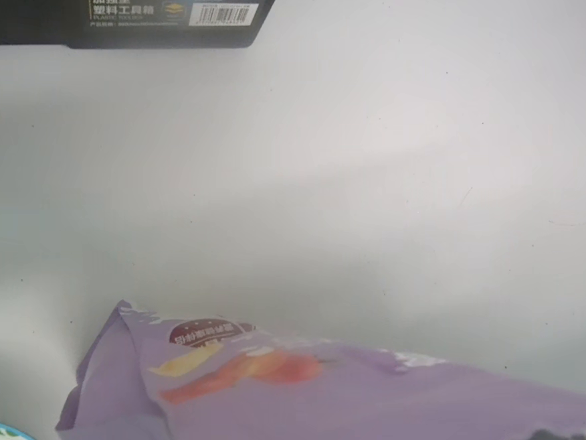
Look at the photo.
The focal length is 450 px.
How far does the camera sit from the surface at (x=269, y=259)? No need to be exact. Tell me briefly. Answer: Measured from the camera, the surface at (x=269, y=259) is 31 cm away.
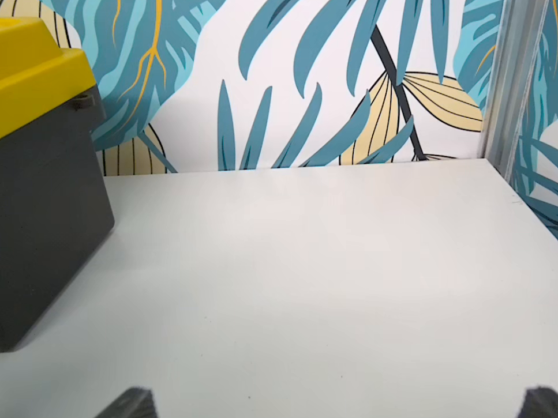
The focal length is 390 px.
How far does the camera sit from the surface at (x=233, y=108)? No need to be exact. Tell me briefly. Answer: Measured from the camera, the surface at (x=233, y=108) is 49 cm away.
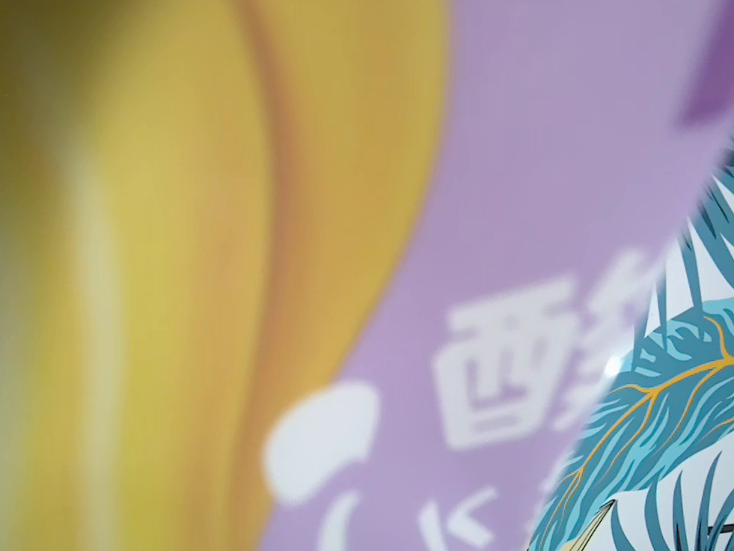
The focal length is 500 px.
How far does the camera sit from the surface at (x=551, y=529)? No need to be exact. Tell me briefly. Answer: Measured from the camera, the surface at (x=551, y=529) is 65 cm away.
